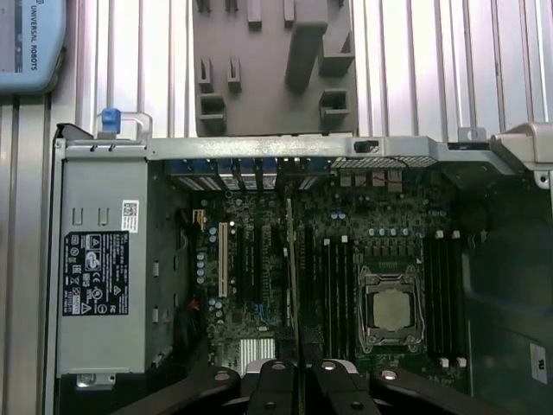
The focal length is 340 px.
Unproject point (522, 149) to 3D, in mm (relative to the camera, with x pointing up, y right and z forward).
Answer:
(52, 202, 277)

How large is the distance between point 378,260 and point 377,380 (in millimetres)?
320

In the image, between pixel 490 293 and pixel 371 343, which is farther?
pixel 371 343

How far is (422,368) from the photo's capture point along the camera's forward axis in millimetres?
403

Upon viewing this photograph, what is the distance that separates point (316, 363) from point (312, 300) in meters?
0.294

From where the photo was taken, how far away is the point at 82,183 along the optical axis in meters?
0.265

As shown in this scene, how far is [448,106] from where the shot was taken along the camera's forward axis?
0.451 meters

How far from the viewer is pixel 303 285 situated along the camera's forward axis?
404 millimetres

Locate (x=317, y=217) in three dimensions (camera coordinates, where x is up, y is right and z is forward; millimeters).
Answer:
(-6, 51, 416)

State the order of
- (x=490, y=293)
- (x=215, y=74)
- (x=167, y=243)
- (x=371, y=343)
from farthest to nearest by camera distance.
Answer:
(x=215, y=74)
(x=371, y=343)
(x=490, y=293)
(x=167, y=243)

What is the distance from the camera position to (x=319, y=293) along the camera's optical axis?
408 millimetres

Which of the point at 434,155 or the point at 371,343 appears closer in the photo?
the point at 434,155

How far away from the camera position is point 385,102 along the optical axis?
0.449 m

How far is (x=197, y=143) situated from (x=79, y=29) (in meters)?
0.329

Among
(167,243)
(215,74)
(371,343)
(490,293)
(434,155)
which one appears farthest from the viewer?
(215,74)

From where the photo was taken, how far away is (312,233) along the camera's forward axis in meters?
0.410

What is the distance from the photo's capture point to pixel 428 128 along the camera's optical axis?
447 millimetres

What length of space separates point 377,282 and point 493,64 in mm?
336

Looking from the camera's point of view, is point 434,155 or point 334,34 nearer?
point 434,155

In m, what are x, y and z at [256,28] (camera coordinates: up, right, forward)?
(0.240, -0.025, 0.445)

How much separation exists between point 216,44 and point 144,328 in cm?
35.7

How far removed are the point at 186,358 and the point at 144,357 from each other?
49 millimetres

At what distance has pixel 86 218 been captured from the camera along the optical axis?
0.866 ft
